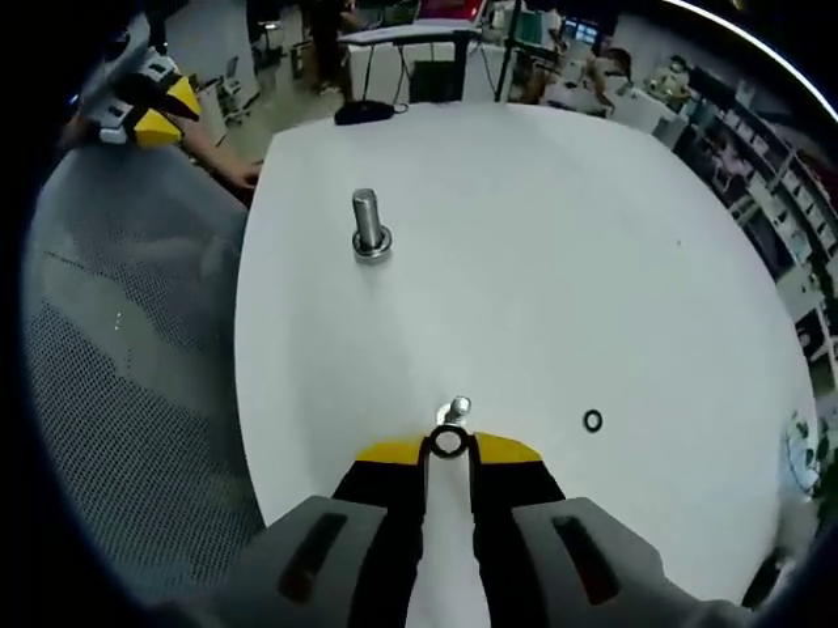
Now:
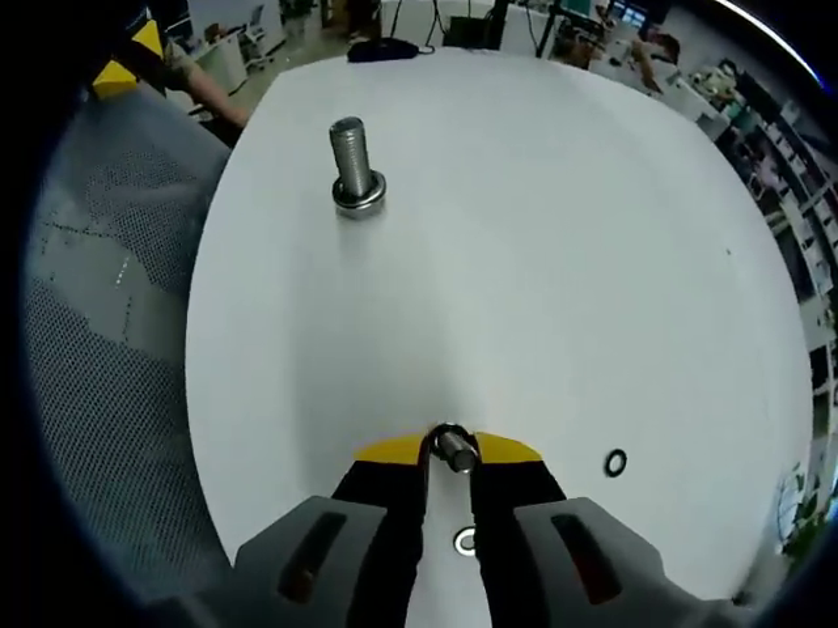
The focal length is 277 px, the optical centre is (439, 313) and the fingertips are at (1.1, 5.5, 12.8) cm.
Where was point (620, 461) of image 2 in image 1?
[597, 419]
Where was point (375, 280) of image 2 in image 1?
[392, 308]
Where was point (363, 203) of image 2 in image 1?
[376, 251]
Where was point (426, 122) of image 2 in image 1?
[412, 181]
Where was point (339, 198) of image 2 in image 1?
[358, 247]
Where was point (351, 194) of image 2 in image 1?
[367, 244]
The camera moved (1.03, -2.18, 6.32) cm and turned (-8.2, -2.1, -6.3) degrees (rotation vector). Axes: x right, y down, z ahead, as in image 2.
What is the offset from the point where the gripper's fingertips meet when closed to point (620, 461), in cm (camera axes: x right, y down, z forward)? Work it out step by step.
Same point in image 1: (597, 419)
Lens distortion: too large to triangulate
Depth by eye: about 13.4 cm
Right of the camera: about 12.0 cm
Down from the camera: about 9.8 cm
Offset = (right, down, depth) - fingertips = (12.0, 9.8, 13.4) - (1.1, 5.5, 12.8) = (10.9, 4.3, 0.6) cm
Between the fingers? no
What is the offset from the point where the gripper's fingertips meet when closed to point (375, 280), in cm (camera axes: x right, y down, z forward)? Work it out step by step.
Same point in image 1: (392, 308)
Lens distortion: small
Without the rotation = (392, 308) rotated by (8.2, 2.1, 6.3) degrees = (405, 264)
Parallax in x = 405 - 375 = 30 px
Pixels from centre = 405 - 439 = -34 px
Depth = (focal length * move right - pixels from centre * move ahead) / parallax = (277 * 1.03 - (-34) * 6.32) / 30 = (285.31 - (-214.88)) / 30 = 500.19 / 30 = 16.7 cm
Right of the camera = (x - centre x) * depth / focal length = (375 - 439) * 16.7 / 277 = -3.9 cm
Down from the camera = (y - centre y) * depth / focal length = (280 - 313) * 16.7 / 277 = -2.0 cm
Offset = (right, down, depth) - fingertips = (-3.9, -2.0, 16.7) - (1.1, 5.5, 12.8) = (-5.0, -7.5, 3.9) cm
Between the fingers? no
